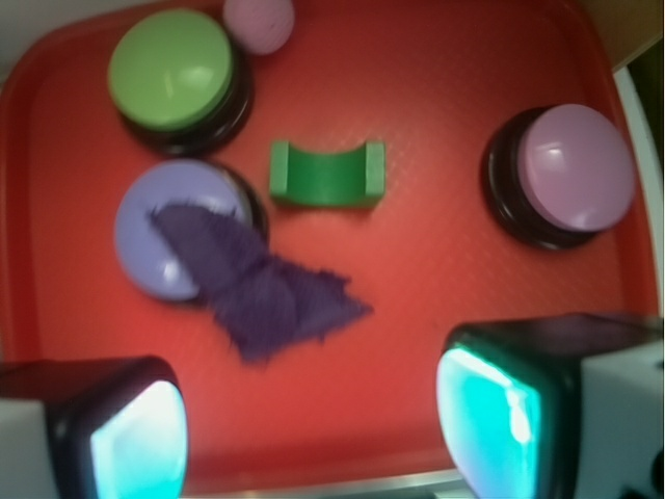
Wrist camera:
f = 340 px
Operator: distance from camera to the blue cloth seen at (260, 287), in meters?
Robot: 0.159 meters.
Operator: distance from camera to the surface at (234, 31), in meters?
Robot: 0.193 meters.
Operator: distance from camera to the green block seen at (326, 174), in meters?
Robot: 0.198 meters.
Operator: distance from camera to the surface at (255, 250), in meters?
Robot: 0.160 meters.
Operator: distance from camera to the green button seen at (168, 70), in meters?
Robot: 0.183 meters.
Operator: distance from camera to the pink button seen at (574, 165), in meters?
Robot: 0.172 meters.
